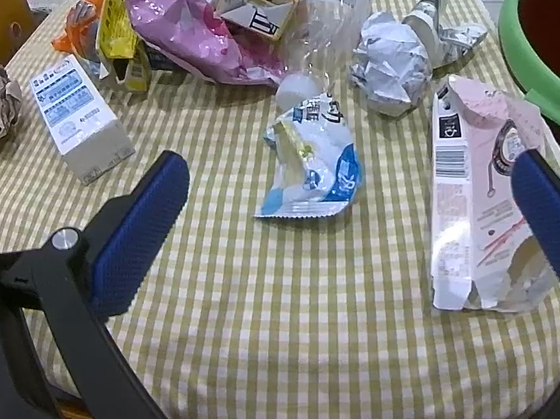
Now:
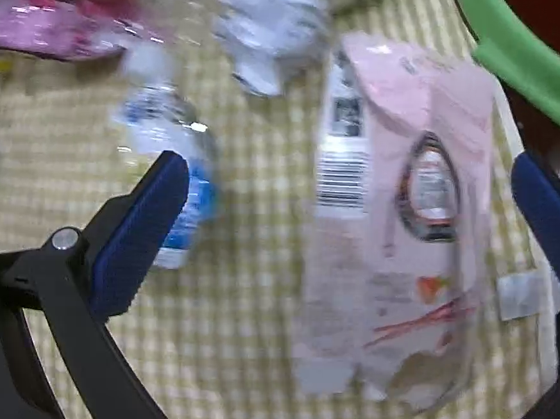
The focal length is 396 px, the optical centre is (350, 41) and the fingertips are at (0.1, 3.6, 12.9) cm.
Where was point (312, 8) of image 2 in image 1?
[425, 60]
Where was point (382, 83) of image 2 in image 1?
[474, 102]
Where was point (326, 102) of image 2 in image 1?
[433, 120]
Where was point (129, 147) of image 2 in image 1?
[298, 138]
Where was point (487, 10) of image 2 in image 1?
[532, 69]
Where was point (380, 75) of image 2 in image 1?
[472, 97]
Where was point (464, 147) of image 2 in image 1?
[530, 142]
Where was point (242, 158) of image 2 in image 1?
[370, 160]
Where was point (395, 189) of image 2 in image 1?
[491, 158]
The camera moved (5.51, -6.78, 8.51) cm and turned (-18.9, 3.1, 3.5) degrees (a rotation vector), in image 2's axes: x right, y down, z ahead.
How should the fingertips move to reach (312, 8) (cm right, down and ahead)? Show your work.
In image 1: (425, 60)
Lens distortion: small
Without the rotation = (425, 60) rotated by (18.9, -3.1, -3.5) degrees = (402, -77)
Parallax in x = 402 - 312 = 90 px
Pixels from centre = 402 - 350 = 52 px
Depth = (focal length · move right - pixels from centre · move ahead) / parallax = (396 · 5.51 - 52 · 8.51) / 90 = (2181.96 - 442.52) / 90 = 1739.44 / 90 = 19.3 cm
Right of the camera = (x - centre x) · depth / focal length = (312 - 350) · 19.3 / 396 = -1.9 cm
Down from the camera = (y - centre y) · depth / focal length = (8 - 41) · 19.3 / 396 = -1.6 cm
From the fingertips = (right, down, depth) - fingertips = (-1.9, -1.6, 19.3) - (0.1, 3.6, 12.9) = (-2.0, -5.2, 6.4) cm
Between the fingers? no
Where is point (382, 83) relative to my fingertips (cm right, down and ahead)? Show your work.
In image 1: (474, 102)
Lens distortion: small
Without the rotation = (474, 102) rotated by (18.9, -3.1, -3.5) degrees = (451, -37)
Parallax in y = -37 - 83 = -120 px
Pixels from centre = -37 - 41 = -78 px
Depth = (focal length · move down - pixels from centre · move ahead) / parallax = (396 · (-6.78) - (-78) · 8.51) / (-120) = (-2684.88 - (-663.78)) / (-120) = -2021.1 / (-120) = 16.8 cm
Right of the camera = (x - centre x) · depth / focal length = (382 - 350) · 16.8 / 396 = 1.4 cm
Down from the camera = (y - centre y) · depth / focal length = (83 - 41) · 16.8 / 396 = 1.8 cm
From the fingertips = (right, down, depth) - fingertips = (1.4, 1.8, 16.8) - (0.1, 3.6, 12.9) = (1.3, -1.8, 3.9) cm
Between the fingers? no
